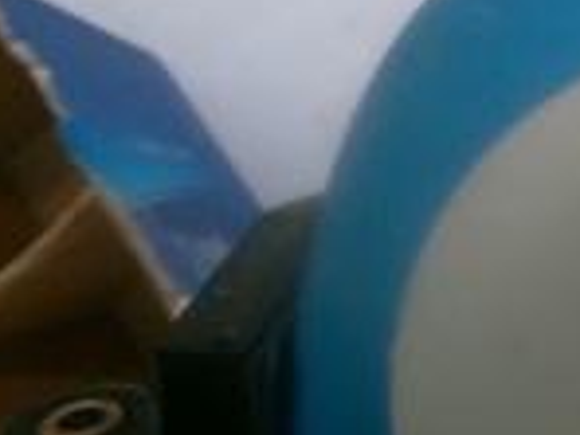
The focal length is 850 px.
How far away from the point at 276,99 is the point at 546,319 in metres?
0.395

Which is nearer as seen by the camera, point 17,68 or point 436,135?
point 436,135

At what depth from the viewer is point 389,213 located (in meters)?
0.075

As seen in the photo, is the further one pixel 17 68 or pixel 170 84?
pixel 170 84

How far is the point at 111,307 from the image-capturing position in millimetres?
462

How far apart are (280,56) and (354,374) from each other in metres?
0.384

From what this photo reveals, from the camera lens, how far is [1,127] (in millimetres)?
454

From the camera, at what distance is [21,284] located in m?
0.319

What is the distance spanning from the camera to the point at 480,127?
0.234ft

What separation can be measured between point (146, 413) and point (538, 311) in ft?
0.120

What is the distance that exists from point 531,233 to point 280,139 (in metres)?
0.388

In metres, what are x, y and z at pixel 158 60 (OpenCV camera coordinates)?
(-0.063, -0.080, 0.457)

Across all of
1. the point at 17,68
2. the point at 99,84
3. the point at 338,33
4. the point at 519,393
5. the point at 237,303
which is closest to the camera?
the point at 519,393

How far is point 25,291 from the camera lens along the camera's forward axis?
1.077ft

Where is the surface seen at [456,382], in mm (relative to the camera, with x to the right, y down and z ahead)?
(13, 12, 64)

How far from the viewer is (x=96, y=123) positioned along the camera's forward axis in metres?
0.320

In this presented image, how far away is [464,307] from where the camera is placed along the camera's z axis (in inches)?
2.52
